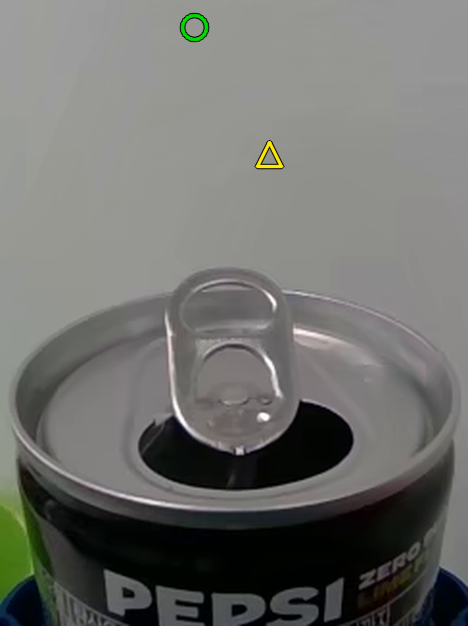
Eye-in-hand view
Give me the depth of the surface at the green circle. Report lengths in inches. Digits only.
8.2

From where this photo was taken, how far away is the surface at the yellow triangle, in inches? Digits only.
8.3

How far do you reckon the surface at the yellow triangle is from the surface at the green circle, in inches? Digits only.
1.6

